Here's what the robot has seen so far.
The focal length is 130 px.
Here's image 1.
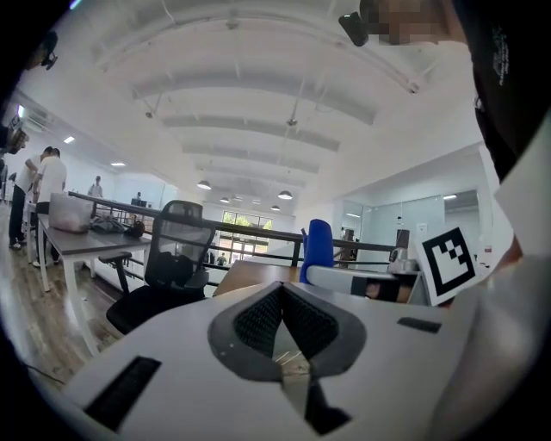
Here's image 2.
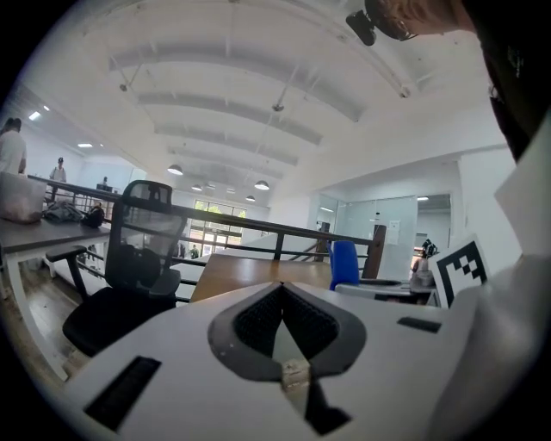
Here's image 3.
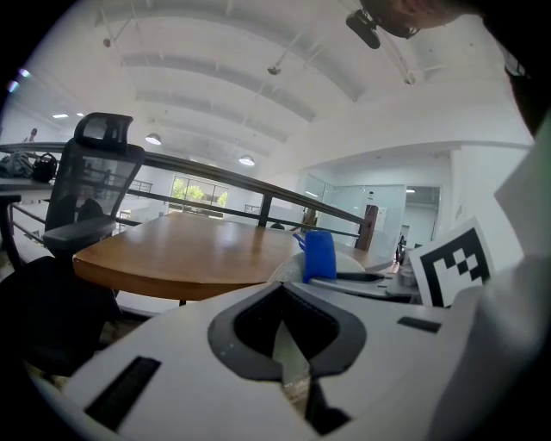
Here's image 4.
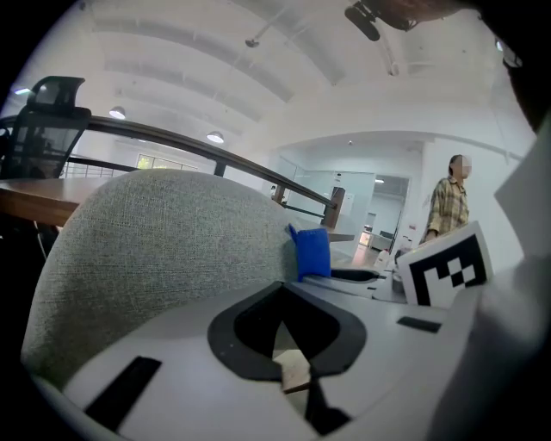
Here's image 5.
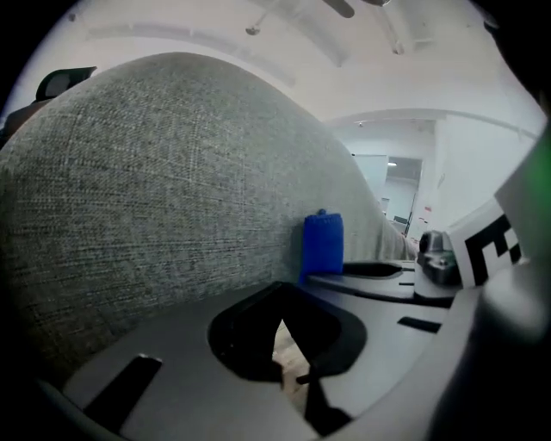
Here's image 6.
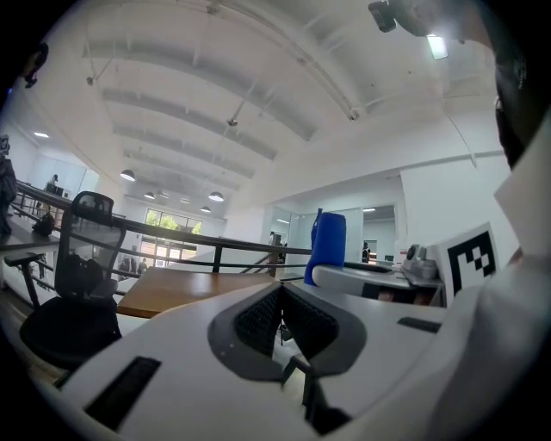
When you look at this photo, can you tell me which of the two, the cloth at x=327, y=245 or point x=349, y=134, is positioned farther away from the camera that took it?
My answer is point x=349, y=134.
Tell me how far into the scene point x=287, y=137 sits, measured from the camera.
That's 296 cm.
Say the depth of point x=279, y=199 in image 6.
Maybe 329 cm.
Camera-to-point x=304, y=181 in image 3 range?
Looks like 387 cm.
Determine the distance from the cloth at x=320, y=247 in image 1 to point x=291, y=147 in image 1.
425 cm
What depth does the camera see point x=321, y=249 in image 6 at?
15 cm or so.
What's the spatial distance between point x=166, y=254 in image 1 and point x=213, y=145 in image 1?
approx 448 cm
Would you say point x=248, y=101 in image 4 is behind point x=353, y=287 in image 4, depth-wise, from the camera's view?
Yep
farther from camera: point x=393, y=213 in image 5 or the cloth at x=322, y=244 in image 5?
Point x=393, y=213 in image 5 is more distant.
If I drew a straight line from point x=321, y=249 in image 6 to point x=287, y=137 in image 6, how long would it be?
~352 cm
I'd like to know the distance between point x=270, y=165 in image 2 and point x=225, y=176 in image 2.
Around 239 cm.
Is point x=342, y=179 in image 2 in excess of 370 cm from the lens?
Nope
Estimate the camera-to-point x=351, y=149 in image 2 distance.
Estimated at 234 cm.
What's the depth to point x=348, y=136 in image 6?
It's about 197 cm away.
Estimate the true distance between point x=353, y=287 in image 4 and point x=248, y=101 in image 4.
The distance is about 461 cm.
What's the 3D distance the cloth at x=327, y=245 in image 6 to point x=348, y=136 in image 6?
I get 267 cm.
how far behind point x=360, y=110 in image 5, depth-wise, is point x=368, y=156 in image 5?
Depth difference is 160 cm.
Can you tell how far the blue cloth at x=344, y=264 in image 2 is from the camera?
It's about 17 cm away.
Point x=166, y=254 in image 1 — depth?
Around 76 cm.
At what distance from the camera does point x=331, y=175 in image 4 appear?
Around 388 cm.
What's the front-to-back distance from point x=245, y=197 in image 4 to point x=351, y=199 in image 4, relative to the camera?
The gap is 322 cm.
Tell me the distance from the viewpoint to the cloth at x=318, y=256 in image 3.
About 17 cm from the camera.
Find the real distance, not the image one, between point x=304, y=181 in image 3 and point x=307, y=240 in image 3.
That's roughly 396 cm.
